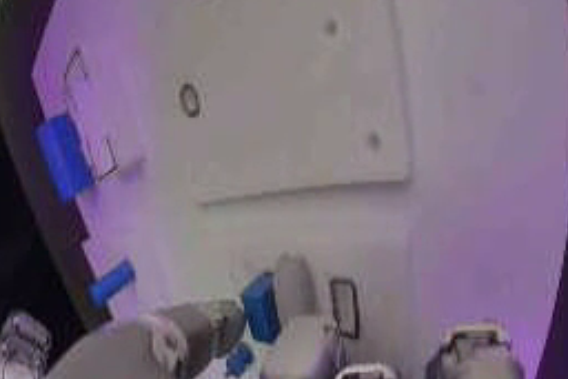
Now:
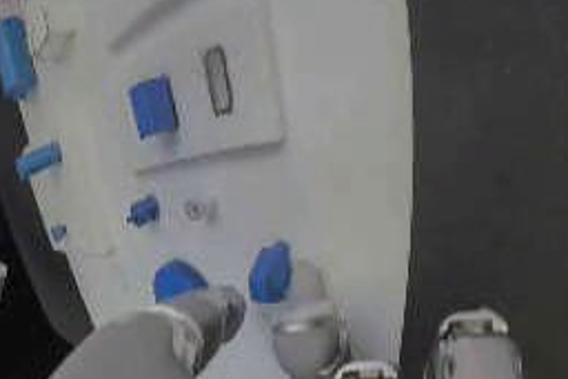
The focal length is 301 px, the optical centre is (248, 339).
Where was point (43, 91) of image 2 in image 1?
[107, 205]
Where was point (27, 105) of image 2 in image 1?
[86, 203]
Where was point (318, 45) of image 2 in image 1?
[459, 308]
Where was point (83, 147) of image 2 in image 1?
[163, 277]
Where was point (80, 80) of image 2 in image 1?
[158, 216]
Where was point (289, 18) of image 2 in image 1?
[433, 271]
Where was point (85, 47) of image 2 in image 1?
[161, 184]
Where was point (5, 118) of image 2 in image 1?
[57, 197]
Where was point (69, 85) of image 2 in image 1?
[142, 212]
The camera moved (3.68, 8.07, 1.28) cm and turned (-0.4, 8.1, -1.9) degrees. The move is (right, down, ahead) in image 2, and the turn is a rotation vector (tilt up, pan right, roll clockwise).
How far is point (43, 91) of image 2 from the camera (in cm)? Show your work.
Same point in image 1: (107, 205)
Lens distortion: too large to triangulate
Depth ~ 20.3 cm
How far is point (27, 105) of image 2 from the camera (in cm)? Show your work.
Same point in image 1: (86, 203)
Lens distortion: too large to triangulate
Depth ~ 23.1 cm
